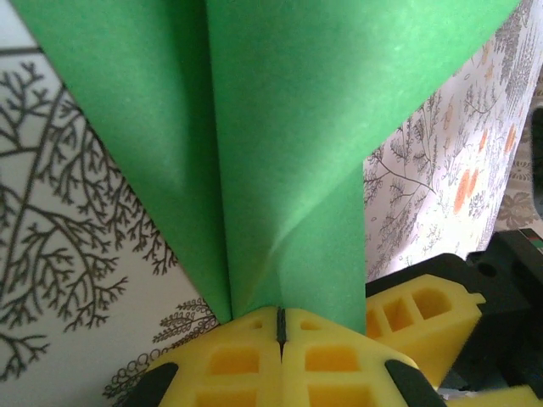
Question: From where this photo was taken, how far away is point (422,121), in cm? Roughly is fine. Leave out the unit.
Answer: 15

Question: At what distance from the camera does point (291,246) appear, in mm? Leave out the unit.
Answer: 83

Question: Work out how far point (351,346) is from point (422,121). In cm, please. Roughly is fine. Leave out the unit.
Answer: 12

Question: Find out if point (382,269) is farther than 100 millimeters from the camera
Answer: Yes

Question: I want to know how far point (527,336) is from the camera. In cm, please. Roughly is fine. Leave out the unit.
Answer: 11

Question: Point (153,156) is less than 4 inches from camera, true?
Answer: Yes

